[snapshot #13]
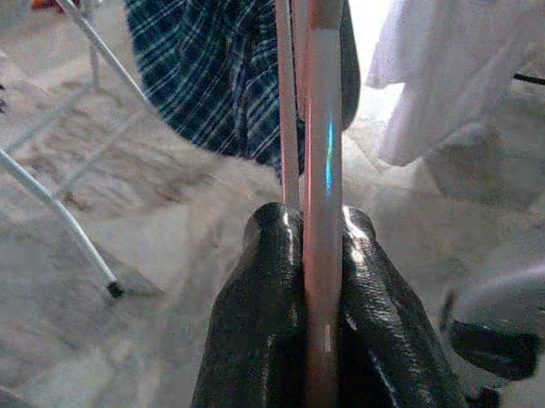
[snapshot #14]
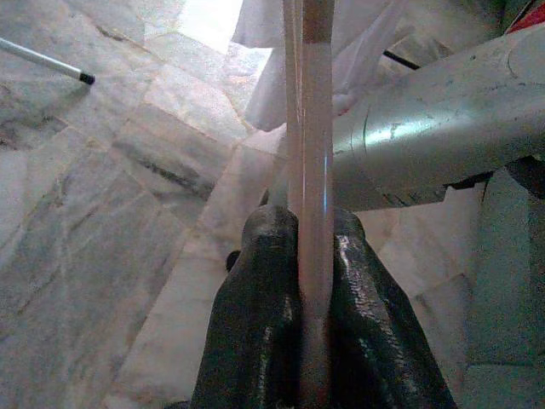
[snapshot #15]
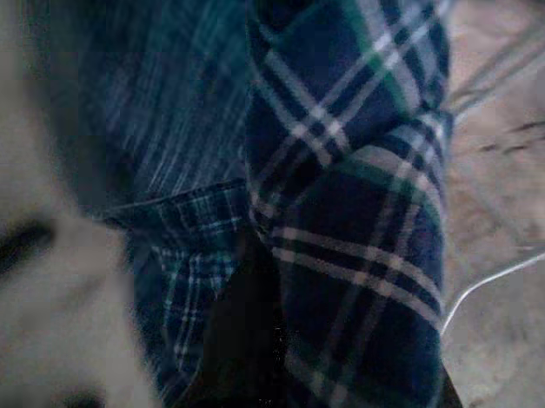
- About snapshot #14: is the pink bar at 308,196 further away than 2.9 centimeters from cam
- Yep.
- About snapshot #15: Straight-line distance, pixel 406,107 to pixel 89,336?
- 72.6 centimeters.
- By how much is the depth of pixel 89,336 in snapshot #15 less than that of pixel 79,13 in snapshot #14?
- 27.4 centimeters.
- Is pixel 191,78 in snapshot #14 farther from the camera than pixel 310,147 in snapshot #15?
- Yep.
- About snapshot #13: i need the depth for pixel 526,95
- 110.9 centimeters.
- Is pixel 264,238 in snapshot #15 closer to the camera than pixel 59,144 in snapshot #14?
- Yep.
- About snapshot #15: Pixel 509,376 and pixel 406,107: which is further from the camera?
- Pixel 509,376.
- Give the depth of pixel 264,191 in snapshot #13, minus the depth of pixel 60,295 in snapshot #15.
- 27.7 centimeters.
